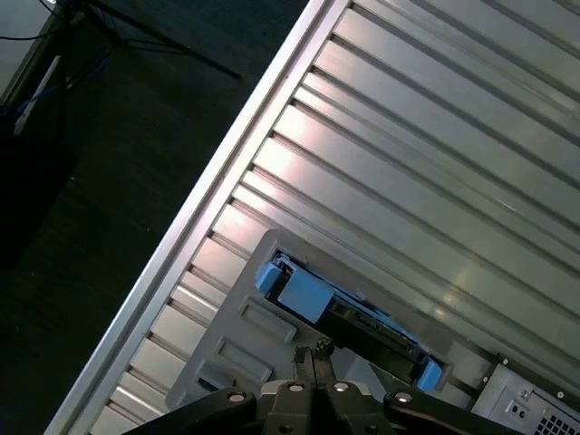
Is the disk at (354, 314) more distant from the camera than 10 centimetres? Answer yes or no.
Answer: yes
Is pixel (180, 307) more distant from the camera than 20 centimetres? Answer yes or no.
Answer: yes
Is pixel (234, 177) more distant from the camera than 90 centimetres? Answer yes or no.
Answer: no
Is pixel (125, 310) more distant from the camera than 19 centimetres? Answer yes or no.
Answer: yes
Is pixel (383, 238) more distant from the camera than 90 centimetres? Answer yes or no.
Answer: no
